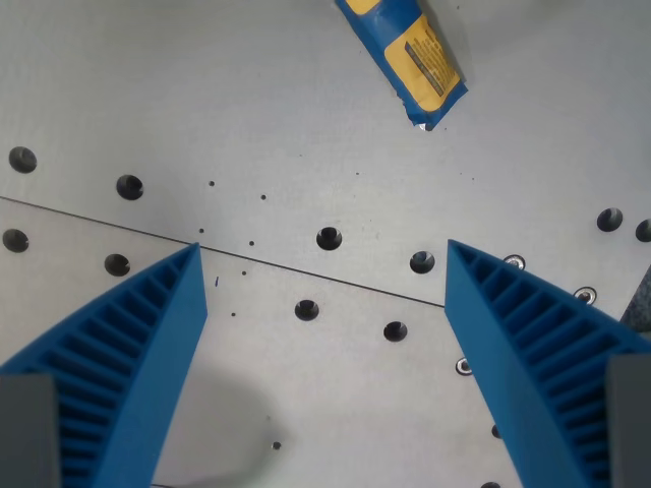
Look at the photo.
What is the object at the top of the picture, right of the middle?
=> It is a blue and yellow packet, which looks like a snack wrapper.
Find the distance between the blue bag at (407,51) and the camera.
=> 35.7 centimetres.
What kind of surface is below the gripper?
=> A grey metal-looking surface with round holes
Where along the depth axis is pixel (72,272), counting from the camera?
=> 44.5 centimetres or so.
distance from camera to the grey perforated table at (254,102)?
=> About 39.6 centimetres from the camera.
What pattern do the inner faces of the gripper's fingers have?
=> Parallel ridges or slats
